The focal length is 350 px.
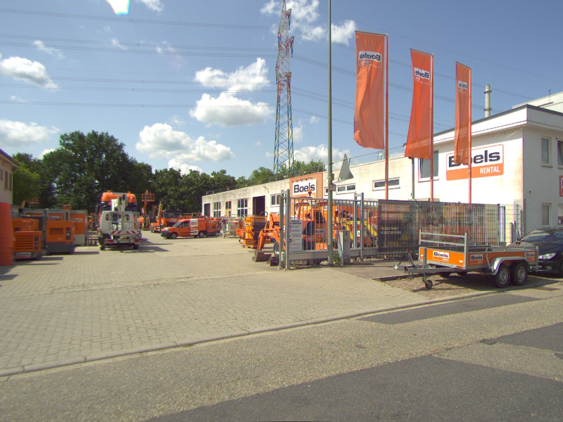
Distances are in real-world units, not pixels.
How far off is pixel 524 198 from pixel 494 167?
1.90 metres

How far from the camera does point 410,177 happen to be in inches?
825

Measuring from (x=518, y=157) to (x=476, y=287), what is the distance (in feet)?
33.2

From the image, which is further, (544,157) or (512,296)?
(544,157)

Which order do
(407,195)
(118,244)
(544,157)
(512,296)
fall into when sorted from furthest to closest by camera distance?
(407,195) → (118,244) → (544,157) → (512,296)

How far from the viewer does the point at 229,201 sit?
4850cm

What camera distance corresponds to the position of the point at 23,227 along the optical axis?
16976 mm

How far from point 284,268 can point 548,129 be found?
1469 centimetres

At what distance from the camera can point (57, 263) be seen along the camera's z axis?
50.9ft

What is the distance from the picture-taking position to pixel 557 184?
54.9ft

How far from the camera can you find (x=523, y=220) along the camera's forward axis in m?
15.5

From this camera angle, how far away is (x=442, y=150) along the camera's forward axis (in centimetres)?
1888

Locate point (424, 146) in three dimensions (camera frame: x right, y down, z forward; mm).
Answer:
(5787, -2526, 13877)

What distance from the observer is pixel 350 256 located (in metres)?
11.3

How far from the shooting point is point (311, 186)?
30.6 m

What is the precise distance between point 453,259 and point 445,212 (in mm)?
5961

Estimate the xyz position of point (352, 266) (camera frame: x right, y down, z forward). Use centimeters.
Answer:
(223, 168, 1083)

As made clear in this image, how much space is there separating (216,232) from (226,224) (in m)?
3.04

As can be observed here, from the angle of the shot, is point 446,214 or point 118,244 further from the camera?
point 118,244

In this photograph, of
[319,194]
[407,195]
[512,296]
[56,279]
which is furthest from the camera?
[319,194]

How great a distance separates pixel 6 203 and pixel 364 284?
35.5 m

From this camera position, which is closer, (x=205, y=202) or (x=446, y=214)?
(x=446, y=214)

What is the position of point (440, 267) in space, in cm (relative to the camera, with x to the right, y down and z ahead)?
(388, 133, 833)
